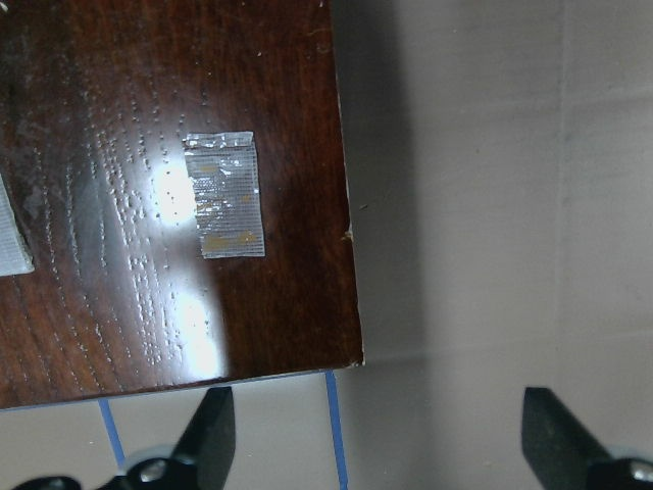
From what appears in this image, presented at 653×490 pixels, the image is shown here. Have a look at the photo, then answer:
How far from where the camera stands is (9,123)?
21.2 cm

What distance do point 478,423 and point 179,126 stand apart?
444mm

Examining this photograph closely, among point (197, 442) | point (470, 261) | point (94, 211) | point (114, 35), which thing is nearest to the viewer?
point (197, 442)

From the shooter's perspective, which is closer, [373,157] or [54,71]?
[54,71]

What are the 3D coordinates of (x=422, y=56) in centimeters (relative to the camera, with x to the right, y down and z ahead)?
(8.0, -16.2, 40.2)

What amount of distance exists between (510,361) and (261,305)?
343 mm

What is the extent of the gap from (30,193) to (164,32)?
98 mm

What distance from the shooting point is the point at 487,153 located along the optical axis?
42.8cm

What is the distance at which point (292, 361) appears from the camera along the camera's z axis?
0.254 meters

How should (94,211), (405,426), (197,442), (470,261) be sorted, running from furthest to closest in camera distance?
1. (405,426)
2. (470,261)
3. (94,211)
4. (197,442)

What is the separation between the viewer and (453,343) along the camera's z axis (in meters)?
0.481

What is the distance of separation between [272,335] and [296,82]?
4.99 inches

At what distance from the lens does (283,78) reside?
212mm

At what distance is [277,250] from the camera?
235 mm

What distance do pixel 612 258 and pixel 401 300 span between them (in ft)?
0.697

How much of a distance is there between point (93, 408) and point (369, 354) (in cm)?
28.9

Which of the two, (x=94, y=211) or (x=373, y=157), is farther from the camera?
(x=373, y=157)

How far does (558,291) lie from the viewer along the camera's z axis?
18.50 inches

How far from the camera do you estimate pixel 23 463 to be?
0.497 metres

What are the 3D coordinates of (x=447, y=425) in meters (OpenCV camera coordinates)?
(0.127, 0.192, 0.508)

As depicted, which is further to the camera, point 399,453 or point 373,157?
point 399,453

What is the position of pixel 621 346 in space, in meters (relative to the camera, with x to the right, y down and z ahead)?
(0.305, 0.104, 0.492)

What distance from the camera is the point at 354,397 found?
0.494m
